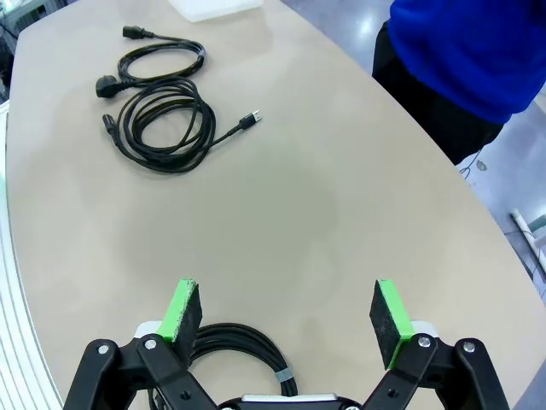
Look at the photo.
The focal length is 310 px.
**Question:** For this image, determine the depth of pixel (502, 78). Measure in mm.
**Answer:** 440 millimeters

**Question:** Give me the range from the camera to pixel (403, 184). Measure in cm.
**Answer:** 38.1 centimeters

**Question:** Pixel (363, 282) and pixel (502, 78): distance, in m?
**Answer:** 0.498 meters

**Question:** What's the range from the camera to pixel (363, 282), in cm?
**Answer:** 32.2 centimeters

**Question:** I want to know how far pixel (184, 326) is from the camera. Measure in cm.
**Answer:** 10.8 centimeters

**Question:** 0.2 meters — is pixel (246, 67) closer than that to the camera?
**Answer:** no

